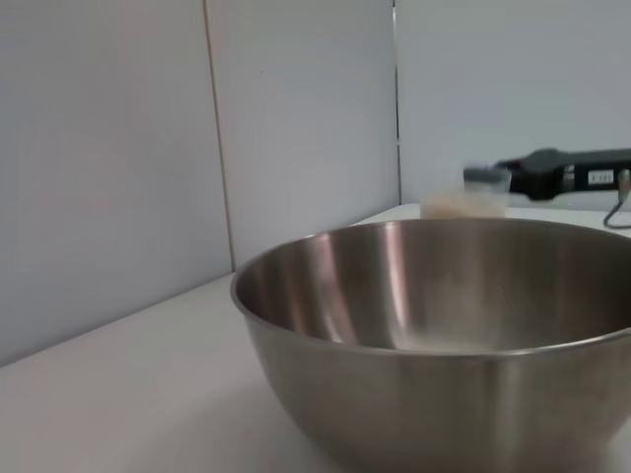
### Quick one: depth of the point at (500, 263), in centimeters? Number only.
38.0

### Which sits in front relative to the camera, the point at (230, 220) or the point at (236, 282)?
point at (236, 282)

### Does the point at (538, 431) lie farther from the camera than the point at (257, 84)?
no

